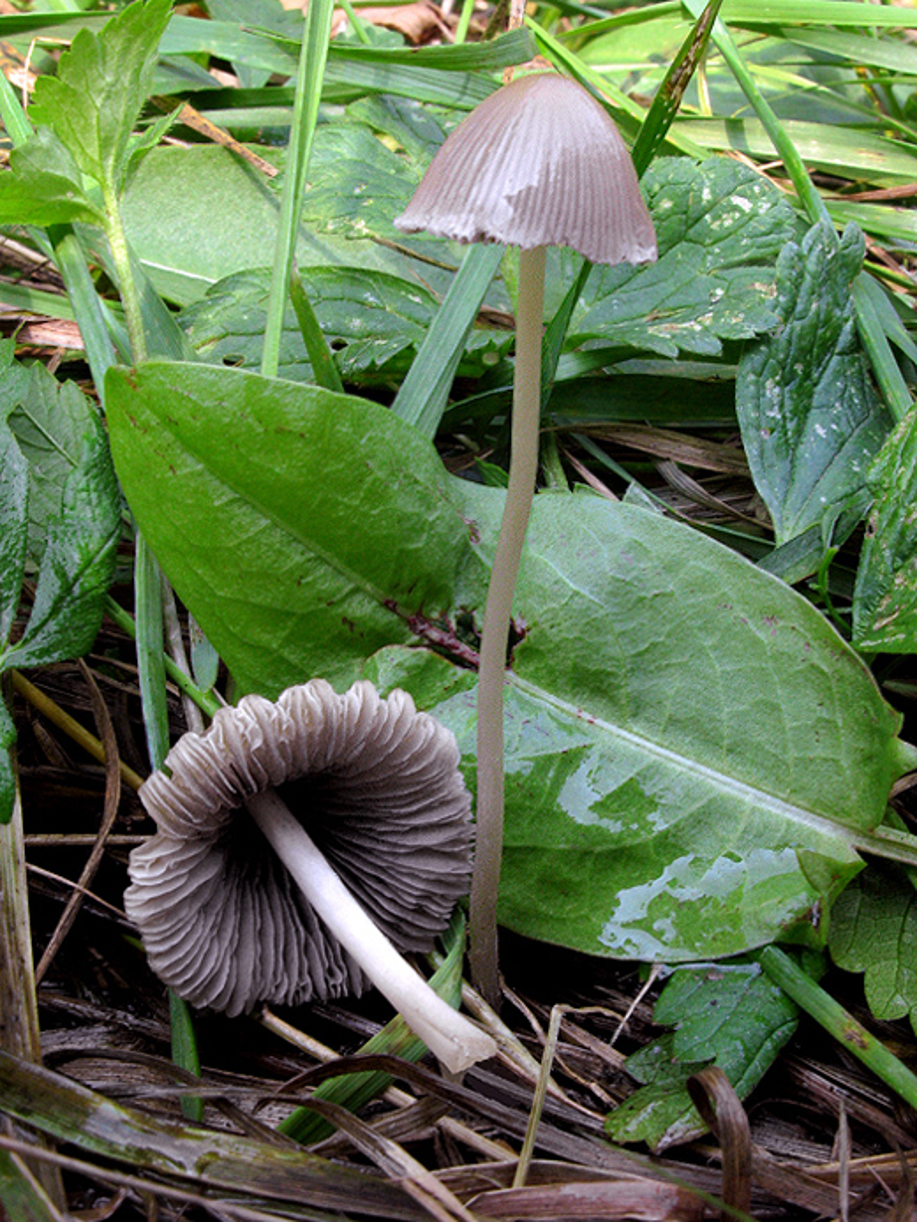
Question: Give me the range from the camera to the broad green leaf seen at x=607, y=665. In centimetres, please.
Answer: approx. 19.2 cm

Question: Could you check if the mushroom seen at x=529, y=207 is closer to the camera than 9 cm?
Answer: no

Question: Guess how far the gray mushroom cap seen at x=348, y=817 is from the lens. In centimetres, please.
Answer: approx. 19.4 cm

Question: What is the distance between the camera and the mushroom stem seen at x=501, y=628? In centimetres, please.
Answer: approx. 16.9 cm

